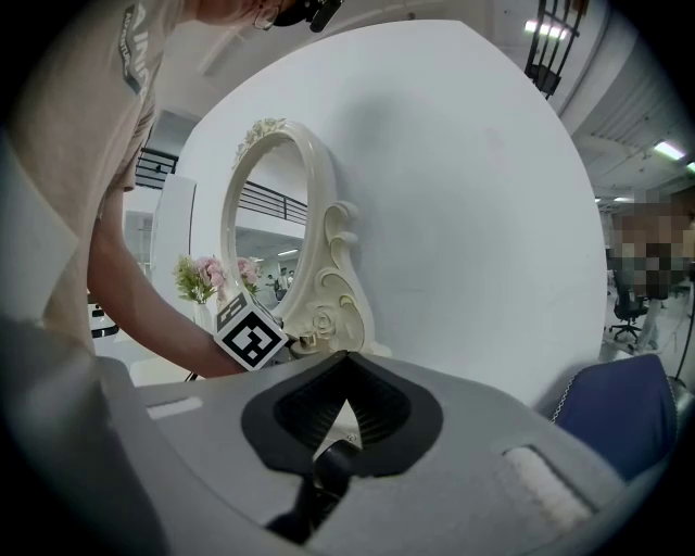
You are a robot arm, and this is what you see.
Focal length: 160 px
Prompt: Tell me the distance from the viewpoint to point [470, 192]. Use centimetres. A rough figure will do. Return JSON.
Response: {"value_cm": 24}

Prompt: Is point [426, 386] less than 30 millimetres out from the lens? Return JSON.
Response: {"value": false}

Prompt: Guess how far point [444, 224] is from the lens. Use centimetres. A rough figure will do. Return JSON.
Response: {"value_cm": 27}

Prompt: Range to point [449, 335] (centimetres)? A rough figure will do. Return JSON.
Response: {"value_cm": 27}

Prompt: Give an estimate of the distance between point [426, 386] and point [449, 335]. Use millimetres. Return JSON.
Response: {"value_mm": 260}

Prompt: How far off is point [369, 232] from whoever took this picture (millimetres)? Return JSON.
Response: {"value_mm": 328}

